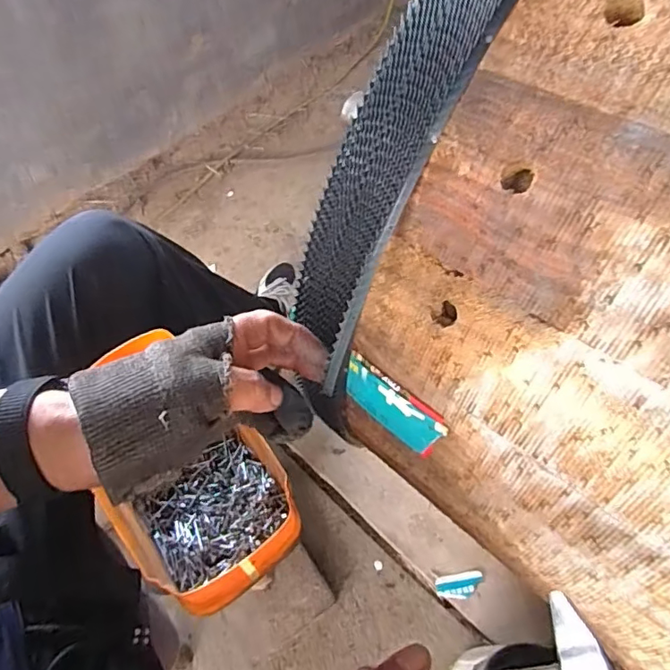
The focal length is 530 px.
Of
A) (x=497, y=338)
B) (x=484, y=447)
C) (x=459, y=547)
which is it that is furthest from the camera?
(x=459, y=547)

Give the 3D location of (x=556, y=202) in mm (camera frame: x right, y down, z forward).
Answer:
(115, -70, 279)

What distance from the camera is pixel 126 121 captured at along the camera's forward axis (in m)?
1.21

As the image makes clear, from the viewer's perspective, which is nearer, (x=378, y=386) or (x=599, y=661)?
(x=599, y=661)

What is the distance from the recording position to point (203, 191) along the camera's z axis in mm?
1227

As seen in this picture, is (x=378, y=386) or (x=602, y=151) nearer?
(x=602, y=151)

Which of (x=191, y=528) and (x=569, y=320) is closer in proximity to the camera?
(x=569, y=320)

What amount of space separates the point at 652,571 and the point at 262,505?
26.2 cm

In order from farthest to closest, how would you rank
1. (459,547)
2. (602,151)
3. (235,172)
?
(235,172)
(459,547)
(602,151)

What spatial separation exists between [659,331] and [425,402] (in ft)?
0.49

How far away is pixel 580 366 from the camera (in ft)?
0.95

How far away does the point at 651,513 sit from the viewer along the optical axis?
29.3 centimetres

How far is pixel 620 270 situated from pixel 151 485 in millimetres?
276

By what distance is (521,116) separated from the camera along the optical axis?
0.28 metres

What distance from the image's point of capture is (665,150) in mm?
255

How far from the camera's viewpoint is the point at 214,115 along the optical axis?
137.2 cm

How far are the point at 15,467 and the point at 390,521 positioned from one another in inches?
24.50

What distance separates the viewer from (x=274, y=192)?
1.22 meters

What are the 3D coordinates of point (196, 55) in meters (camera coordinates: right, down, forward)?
(-0.341, -0.687, 1.246)

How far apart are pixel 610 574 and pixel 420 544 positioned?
49.5 centimetres

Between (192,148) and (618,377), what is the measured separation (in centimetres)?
130.2

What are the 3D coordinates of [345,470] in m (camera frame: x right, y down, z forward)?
(0.014, 0.213, 0.862)

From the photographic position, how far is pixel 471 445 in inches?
14.19
